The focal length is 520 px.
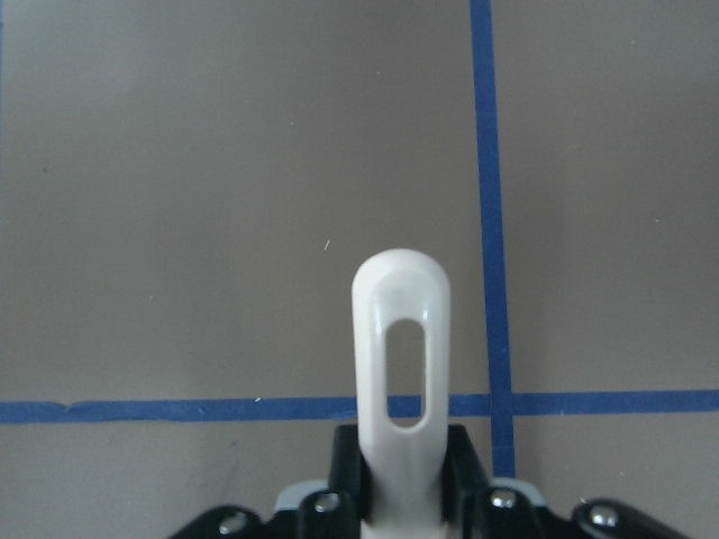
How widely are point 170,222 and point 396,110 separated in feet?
0.385

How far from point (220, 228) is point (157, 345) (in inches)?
2.38

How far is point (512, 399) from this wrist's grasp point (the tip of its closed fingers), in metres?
0.091

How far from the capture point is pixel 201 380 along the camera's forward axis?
0.776ft

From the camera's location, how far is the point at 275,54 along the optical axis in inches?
9.74

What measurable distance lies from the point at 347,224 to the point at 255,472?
4.69 inches

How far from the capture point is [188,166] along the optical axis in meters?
0.244

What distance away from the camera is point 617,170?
239mm

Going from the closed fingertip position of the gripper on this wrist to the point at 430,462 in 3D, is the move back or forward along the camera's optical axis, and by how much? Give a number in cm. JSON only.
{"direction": "back", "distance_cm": 2.0}

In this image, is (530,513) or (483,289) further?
(483,289)

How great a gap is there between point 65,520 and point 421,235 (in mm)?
206

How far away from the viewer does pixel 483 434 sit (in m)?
0.232

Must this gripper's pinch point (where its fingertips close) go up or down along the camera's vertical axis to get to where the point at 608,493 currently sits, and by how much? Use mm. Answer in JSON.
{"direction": "down", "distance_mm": 40}

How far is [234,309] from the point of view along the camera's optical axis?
0.239 meters

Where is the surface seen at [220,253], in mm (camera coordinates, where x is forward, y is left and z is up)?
(241, 65, 8)

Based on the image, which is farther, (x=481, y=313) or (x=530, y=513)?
(x=481, y=313)

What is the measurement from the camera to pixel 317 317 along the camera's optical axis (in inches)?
9.35

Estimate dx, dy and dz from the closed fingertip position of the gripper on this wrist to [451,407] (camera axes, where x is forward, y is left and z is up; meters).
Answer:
(0.073, -0.028, -0.003)

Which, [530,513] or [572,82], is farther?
[572,82]

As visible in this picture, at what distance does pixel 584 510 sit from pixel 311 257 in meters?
0.159

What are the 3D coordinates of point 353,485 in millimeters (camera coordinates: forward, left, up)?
(125, 2, -51)

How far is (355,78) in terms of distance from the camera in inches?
9.66

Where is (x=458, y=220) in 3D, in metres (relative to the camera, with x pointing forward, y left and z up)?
(0.239, -0.045, 0.023)

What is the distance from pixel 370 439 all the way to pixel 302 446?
0.104 m

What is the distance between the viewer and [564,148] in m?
0.241
